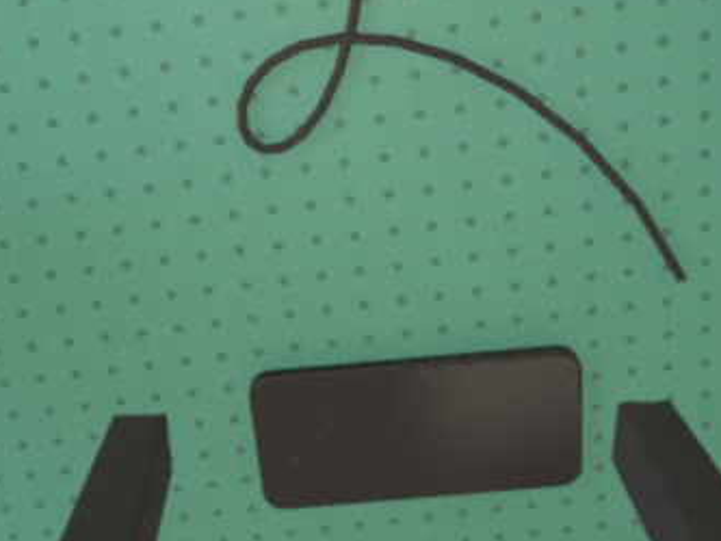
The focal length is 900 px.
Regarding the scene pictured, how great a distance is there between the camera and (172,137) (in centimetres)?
35.3

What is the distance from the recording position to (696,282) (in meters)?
0.388

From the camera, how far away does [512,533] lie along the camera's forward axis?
17.26 inches

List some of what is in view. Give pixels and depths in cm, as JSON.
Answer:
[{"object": "phone", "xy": [418, 427], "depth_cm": 40.3}]

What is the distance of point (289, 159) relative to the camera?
35.8cm

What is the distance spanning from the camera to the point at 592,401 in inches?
16.15

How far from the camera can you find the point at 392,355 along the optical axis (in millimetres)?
397
